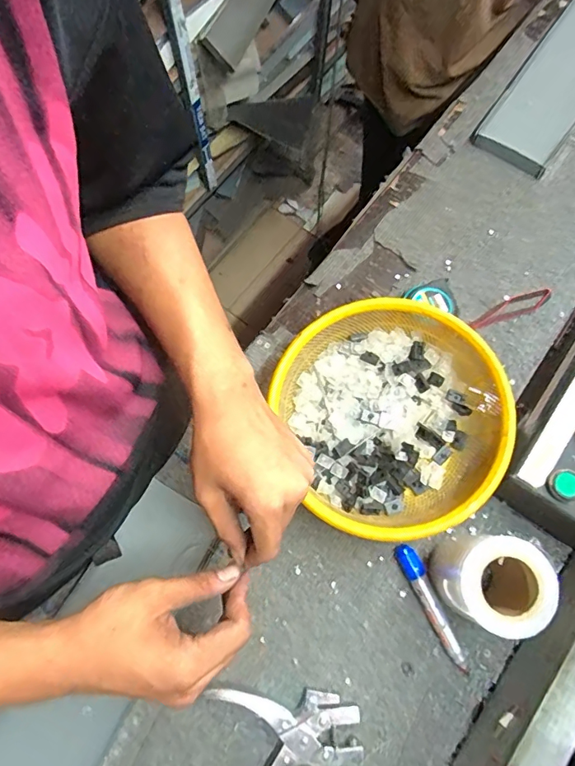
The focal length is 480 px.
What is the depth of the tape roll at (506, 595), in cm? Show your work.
Opposite edges: (431, 580), (559, 581)
Real size across the view ≈ 12.0 cm
Size in the image = √((559 − 431)² + (581 − 580)²) = 128 px
Distance = focal length × real size / size in the image = 480 × 12.0 / 128 = 45.0 cm
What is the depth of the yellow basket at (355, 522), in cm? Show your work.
Opposite edges: (269, 406), (515, 406)
Real size across the view ≈ 25.6 cm
Size in the image = 515 − 269 = 246 px
Distance = focal length × real size / size in the image = 480 × 25.6 / 246 = 50.0 cm
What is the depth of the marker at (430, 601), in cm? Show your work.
Opposite edges: (399, 545), (467, 671)
Real size across the view ≈ 14.5 cm
Size in the image = √((467 − 399)² + (671 − 545)²) = 143 px
Distance = focal length × real size / size in the image = 480 × 14.5 / 143 = 48.7 cm
